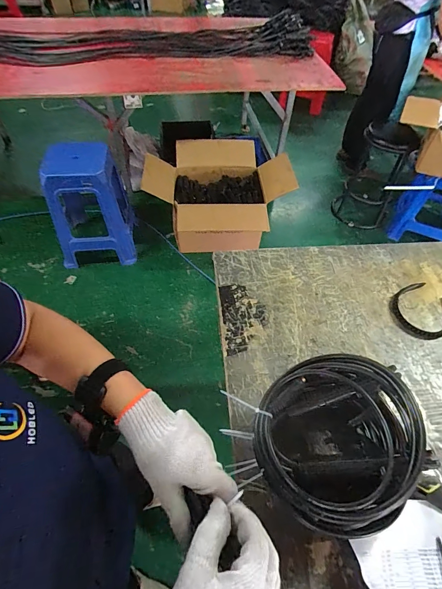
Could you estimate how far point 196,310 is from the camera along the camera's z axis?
1719mm

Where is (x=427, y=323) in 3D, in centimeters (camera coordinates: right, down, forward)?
(50.3, 7.0, 80.5)

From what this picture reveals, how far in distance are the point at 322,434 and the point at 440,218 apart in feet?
7.428

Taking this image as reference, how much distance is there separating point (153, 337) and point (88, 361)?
1262 millimetres

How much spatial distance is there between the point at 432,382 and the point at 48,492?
29.30 inches

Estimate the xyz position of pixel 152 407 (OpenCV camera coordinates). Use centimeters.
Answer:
(-7.5, 12.3, 36.2)

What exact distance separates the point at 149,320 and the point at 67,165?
2.701 feet

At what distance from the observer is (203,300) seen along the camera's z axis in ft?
5.731

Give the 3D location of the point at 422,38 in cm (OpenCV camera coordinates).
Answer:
(111.8, -142.2, 183.6)

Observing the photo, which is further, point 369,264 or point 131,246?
point 131,246

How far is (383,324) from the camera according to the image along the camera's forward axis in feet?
2.641

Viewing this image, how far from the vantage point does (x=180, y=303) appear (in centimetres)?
173.6

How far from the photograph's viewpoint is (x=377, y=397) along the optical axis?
53.1cm

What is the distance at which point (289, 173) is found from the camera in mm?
1698

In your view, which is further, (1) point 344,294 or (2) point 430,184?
(2) point 430,184

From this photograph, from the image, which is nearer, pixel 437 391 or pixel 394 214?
pixel 437 391

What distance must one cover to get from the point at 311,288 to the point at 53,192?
49.19 inches

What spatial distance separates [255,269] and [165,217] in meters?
1.481

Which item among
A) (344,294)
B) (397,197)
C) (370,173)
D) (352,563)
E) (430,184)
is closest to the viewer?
(352,563)

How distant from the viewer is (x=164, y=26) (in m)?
1.865

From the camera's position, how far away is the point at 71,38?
1.707 metres

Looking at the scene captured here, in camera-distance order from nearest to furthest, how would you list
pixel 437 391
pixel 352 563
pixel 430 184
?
pixel 352 563
pixel 437 391
pixel 430 184

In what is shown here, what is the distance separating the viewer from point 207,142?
1867 millimetres
